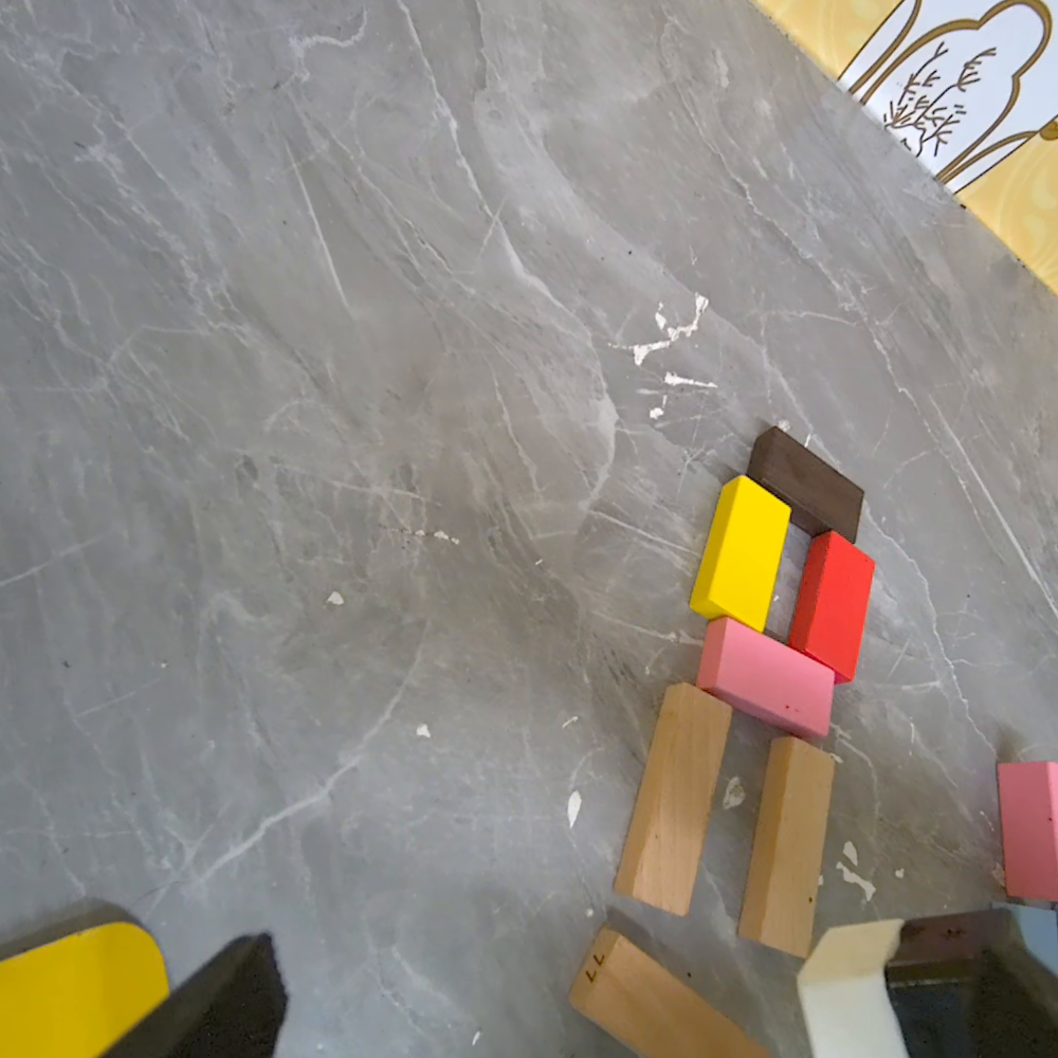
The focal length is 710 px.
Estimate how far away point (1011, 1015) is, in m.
0.085
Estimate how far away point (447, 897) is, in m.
0.227
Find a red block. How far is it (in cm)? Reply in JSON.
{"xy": [828, 625], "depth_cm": 31.8}
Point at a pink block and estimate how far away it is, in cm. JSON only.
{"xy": [758, 673], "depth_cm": 29.2}
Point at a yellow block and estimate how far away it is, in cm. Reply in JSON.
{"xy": [750, 524], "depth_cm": 31.0}
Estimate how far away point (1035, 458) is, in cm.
46.1
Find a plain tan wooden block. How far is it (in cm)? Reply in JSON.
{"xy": [631, 996], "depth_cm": 23.6}
